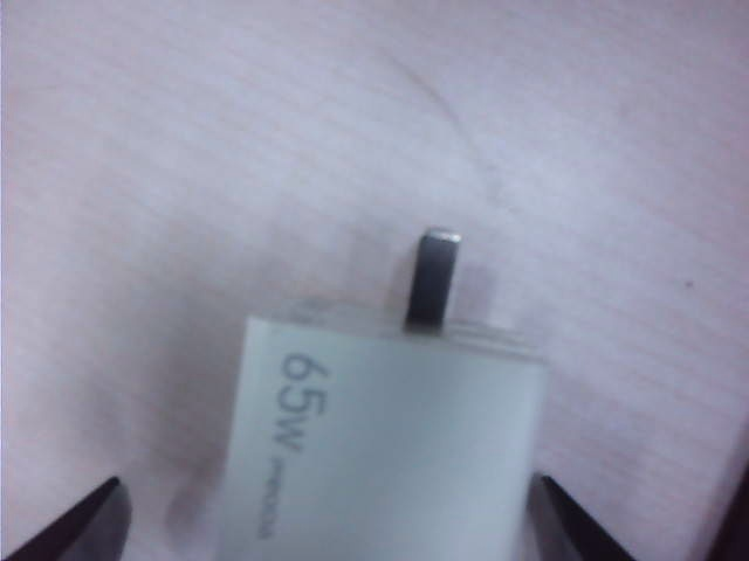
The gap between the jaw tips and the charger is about 3.4 cm.
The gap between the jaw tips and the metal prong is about 4.2 cm.
